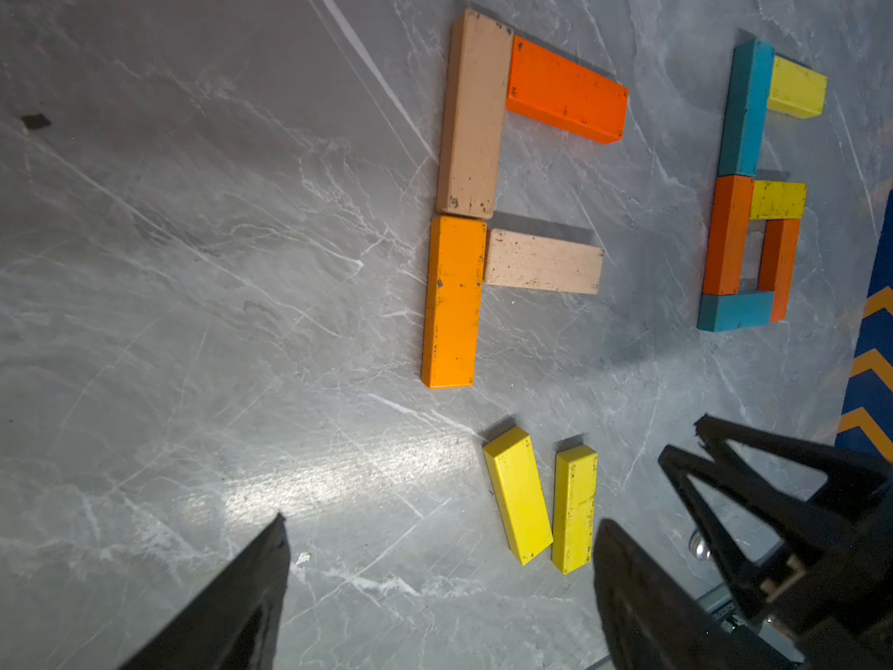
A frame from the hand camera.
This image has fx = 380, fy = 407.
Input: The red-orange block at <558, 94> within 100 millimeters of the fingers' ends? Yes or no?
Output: no
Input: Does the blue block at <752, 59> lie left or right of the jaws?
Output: right
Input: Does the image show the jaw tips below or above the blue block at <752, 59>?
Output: below
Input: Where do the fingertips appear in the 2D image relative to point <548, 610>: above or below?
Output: above
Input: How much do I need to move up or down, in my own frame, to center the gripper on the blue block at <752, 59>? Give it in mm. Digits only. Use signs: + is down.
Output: -131
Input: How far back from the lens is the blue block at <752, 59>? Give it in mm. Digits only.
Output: 283
